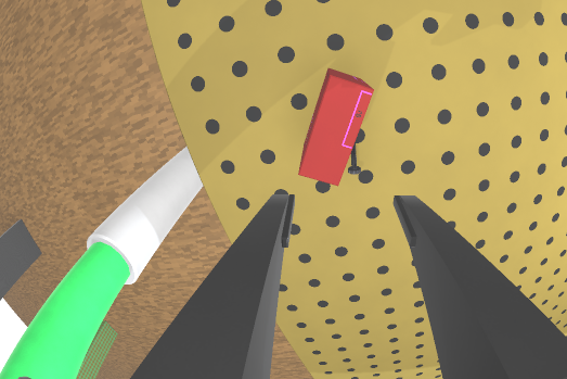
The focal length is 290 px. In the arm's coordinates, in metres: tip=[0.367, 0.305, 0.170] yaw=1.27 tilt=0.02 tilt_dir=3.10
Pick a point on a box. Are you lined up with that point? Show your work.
Box: pixel (334, 126)
Spot straight below the gripper: (336, 141)
Offset right in the image ≈ -0.002 m
Offset up in the image ≈ 0.010 m
Image right, in the arm's axes = (cos(yaw), sin(yaw)) = (cos(1.27), sin(1.27)) = (0.296, 0.955)
Image up, in the arm's axes = (-sin(yaw), cos(yaw)) = (-0.955, 0.296)
Move = offset right * image right + offset up * image up = -0.002 * (0.296, 0.955) + 0.010 * (-0.955, 0.296) = (-0.010, 0.001) m
Goal = tip + move = (0.367, 0.305) + (-0.010, 0.001) = (0.357, 0.306) m
Length of the move = sqrt((-0.010)^2 + 0.001^2) = 0.010 m
Lined up (within 0.02 m)? 0.010 < 0.02, so yes
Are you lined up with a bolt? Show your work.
Bolt: pixel (353, 163)
Spot straight below the gripper: (336, 141)
Offset right in the image ≈ 0.019 m
Offset up in the image ≈ -0.040 m
Image right, in the arm's axes = (cos(yaw), sin(yaw)) = (cos(1.27), sin(1.27)) = (0.296, 0.955)
Image up, in the arm's axes = (-sin(yaw), cos(yaw)) = (-0.955, 0.296)
Move = offset right * image right + offset up * image up = 0.019 * (0.296, 0.955) + (-0.040) * (-0.955, 0.296) = (0.044, 0.006) m
Goal = tip + move = (0.367, 0.305) + (0.044, 0.006) = (0.411, 0.311) m
Length of the move = sqrt(0.044^2 + 0.006^2) = 0.044 m
Lined up (within 0.02 m)? 0.044 >= 0.02, so no
